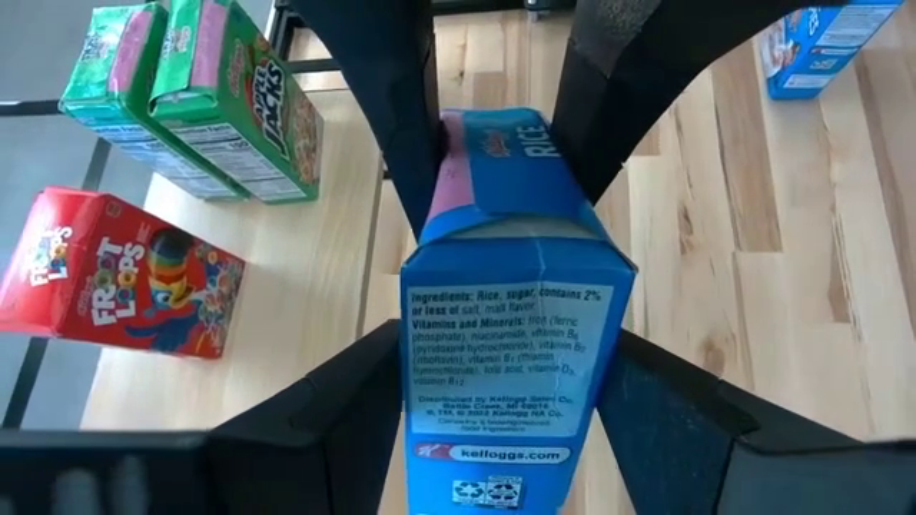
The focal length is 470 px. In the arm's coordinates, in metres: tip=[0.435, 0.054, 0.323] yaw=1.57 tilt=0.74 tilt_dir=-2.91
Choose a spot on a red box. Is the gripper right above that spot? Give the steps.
Red box: at (116, 281)
Spot straight below the gripper: (503, 342)
Gap right in the picture ≈ -0.209 m
Gap up in the picture ≈ 0.055 m
Picture right, in the arm's axes = (cos(yaw), sin(yaw)) = (cos(1.57), sin(1.57)) = (0.001, 1.000)
Picture up, in the arm's axes = (-sin(yaw), cos(yaw)) = (-1.000, 0.001)
Move = gap right · picture right + gap up · picture up = -0.209 · (0.001, 1.000) + 0.055 · (-1.000, 0.001) = (-0.055, -0.209) m
Target = tip + move = (0.435, 0.054) + (-0.055, -0.209) = (0.380, -0.155) m
Distance to move = √((-0.055)² + (-0.209)²) = 0.216 m
Lined up (within 0.02 m)? 0.216 ≥ 0.02, so no
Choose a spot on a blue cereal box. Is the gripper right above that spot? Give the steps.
Blue cereal box: at (517, 273)
Spot straight below the gripper: (503, 342)
Gap right in the picture ≈ 0.006 m
Gap up in the picture ≈ 0.006 m
Picture right, in the arm's axes = (cos(yaw), sin(yaw)) = (cos(1.57), sin(1.57)) = (0.001, 1.000)
Picture up, in the arm's axes = (-sin(yaw), cos(yaw)) = (-1.000, 0.001)
Move = gap right · picture right + gap up · picture up = 0.006 · (0.001, 1.000) + 0.006 · (-1.000, 0.001) = (-0.006, 0.006) m
Target = tip + move = (0.435, 0.054) + (-0.006, 0.006) = (0.429, 0.060) m
Distance to move = √((-0.006)² + 0.006²) = 0.008 m
Lined up (within 0.02 m)? 0.008 < 0.02, so yes
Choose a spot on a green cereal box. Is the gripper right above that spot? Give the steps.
Green cereal box: at (234, 106)
Spot straight below the gripper: (503, 342)
Gap right in the picture ≈ -0.151 m
Gap up in the picture ≈ 0.148 m
Picture right, in the arm's axes = (cos(yaw), sin(yaw)) = (cos(1.57), sin(1.57)) = (0.001, 1.000)
Picture up, in the arm's axes = (-sin(yaw), cos(yaw)) = (-1.000, 0.001)
Move = gap right · picture right + gap up · picture up = -0.151 · (0.001, 1.000) + 0.148 · (-1.000, 0.001) = (-0.148, -0.151) m
Target = tip + move = (0.435, 0.054) + (-0.148, -0.151) = (0.287, -0.097) m
Distance to move = √((-0.148)² + (-0.151)²) = 0.211 m
Lined up (within 0.02 m)? 0.211 ≥ 0.02, so no
